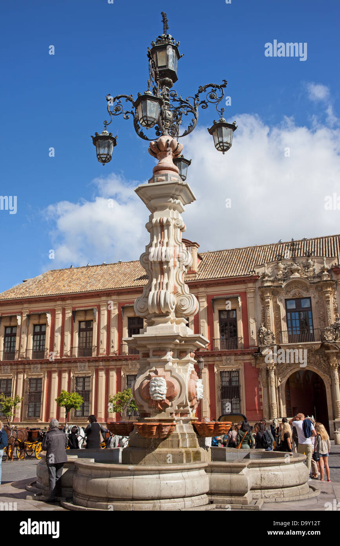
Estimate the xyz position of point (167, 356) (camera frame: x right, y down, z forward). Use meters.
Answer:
(-0.05, 1.32, 7.54)

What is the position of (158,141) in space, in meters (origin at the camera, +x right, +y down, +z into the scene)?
(-0.22, -2.48, 8.98)

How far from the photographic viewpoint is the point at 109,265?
32.4 metres

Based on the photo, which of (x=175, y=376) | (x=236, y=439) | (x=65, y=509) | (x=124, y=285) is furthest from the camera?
(x=124, y=285)

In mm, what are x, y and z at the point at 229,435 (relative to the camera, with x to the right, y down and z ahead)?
(1660, 4543, 13328)

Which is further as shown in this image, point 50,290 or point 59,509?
point 50,290

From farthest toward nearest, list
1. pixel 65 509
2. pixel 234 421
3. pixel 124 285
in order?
pixel 124 285
pixel 234 421
pixel 65 509

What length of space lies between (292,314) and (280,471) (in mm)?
19511

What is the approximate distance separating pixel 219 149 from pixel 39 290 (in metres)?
24.5

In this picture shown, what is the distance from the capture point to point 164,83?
9688 mm

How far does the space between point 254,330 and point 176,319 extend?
18643 mm

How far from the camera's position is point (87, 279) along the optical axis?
3148 cm

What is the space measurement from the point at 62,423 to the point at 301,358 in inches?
538

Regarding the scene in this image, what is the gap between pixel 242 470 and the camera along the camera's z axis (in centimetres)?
621

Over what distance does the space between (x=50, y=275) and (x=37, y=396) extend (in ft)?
27.9

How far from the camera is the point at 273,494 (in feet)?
21.2

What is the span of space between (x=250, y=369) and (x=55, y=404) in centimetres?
1172

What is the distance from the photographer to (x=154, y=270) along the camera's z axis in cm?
813

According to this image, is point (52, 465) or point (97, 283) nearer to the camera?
point (52, 465)

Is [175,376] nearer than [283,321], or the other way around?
[175,376]

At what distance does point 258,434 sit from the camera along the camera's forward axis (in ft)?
35.8

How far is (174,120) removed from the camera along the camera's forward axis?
948 centimetres

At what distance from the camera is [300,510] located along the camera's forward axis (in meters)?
5.70
